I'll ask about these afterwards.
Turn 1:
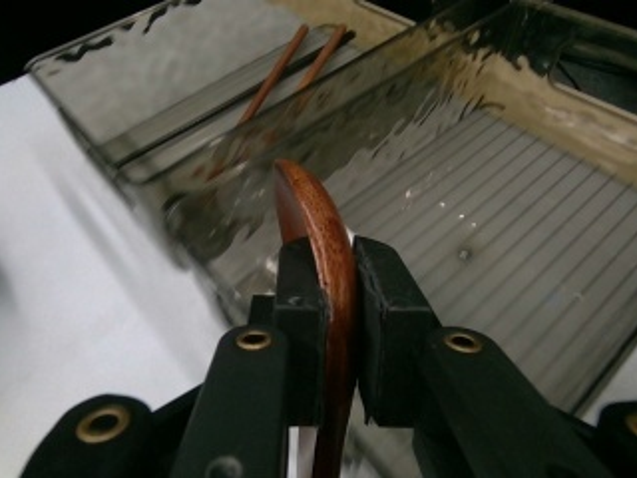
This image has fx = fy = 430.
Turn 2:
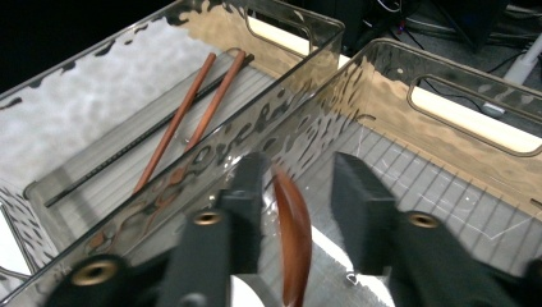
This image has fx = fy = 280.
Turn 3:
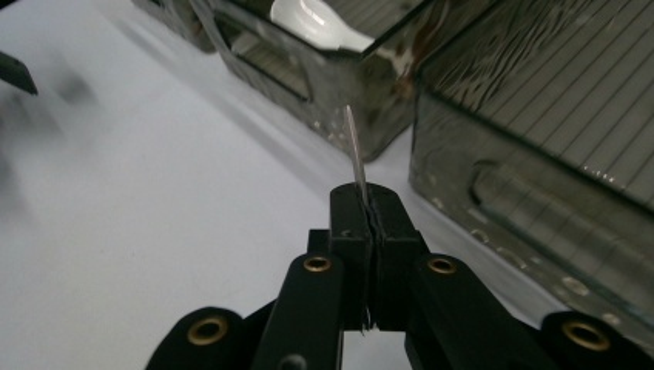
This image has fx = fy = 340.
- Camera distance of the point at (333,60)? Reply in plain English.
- That's 13.4cm.
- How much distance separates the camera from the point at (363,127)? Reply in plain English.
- I'd say 16.9cm.
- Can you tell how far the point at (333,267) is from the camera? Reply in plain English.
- Roughly 6.7cm.
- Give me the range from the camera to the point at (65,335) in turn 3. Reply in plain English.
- 17.9cm, roughly.
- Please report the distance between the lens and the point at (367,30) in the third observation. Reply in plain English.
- The camera is 25.4cm from the point at (367,30) in the third observation.
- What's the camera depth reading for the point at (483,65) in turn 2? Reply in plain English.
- Maybe 119.8cm.
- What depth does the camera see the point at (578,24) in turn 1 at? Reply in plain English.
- 26.1cm from the camera.
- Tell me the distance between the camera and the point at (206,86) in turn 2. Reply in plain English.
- It's 29.6cm away.
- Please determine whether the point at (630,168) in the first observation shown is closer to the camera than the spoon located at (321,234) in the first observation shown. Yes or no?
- no
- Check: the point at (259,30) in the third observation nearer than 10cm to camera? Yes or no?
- no
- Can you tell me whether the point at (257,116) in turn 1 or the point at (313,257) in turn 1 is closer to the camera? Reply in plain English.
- The point at (313,257) in turn 1 is closer.
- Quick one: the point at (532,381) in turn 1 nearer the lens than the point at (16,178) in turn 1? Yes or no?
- yes
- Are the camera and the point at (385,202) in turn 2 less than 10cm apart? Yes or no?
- yes
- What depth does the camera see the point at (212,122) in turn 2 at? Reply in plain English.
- It's about 26.5cm away.
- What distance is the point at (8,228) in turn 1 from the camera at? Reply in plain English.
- The depth is 28.1cm.
